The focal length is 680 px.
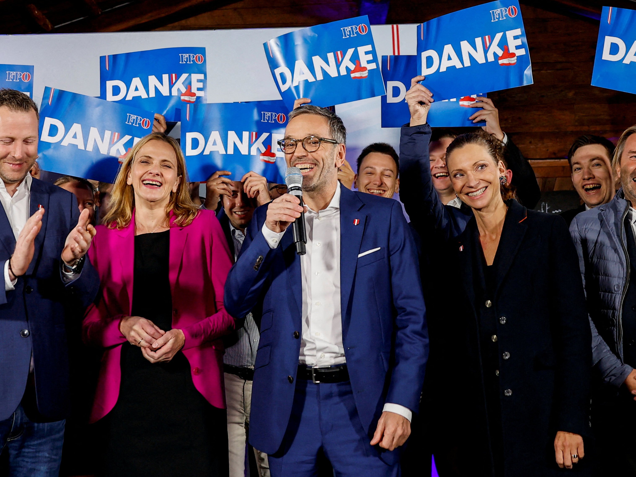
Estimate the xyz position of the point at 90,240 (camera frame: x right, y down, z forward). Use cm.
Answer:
(-70, 1, 208)

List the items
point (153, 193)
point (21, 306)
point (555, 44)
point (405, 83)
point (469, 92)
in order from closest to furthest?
point (21, 306)
point (153, 193)
point (469, 92)
point (405, 83)
point (555, 44)

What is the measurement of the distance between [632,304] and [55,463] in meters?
2.17

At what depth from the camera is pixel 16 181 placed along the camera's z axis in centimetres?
227

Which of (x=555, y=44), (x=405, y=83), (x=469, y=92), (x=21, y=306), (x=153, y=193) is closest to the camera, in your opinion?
(x=21, y=306)

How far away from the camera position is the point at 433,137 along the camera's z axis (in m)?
3.83

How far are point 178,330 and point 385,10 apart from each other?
5218 mm

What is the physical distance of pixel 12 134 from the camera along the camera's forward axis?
2.23 metres

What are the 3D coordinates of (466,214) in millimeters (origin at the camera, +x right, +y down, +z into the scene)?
(660, -107, 3023)

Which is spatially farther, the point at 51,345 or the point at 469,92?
the point at 469,92

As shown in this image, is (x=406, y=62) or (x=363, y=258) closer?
(x=363, y=258)

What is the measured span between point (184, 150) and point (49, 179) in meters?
1.15

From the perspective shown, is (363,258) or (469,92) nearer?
(363,258)

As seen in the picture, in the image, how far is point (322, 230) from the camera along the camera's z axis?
2312mm

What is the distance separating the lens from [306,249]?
209 cm

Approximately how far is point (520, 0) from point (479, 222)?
5404mm

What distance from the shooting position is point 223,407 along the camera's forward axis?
2395 mm

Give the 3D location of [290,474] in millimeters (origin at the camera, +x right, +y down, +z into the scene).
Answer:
(-85, 729, 2091)

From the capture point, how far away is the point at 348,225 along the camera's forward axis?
2249 millimetres

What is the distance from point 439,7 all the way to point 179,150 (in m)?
5.23

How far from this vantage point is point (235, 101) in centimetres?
480

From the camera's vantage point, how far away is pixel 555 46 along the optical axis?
23.4 feet

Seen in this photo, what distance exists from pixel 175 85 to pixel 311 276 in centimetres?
223
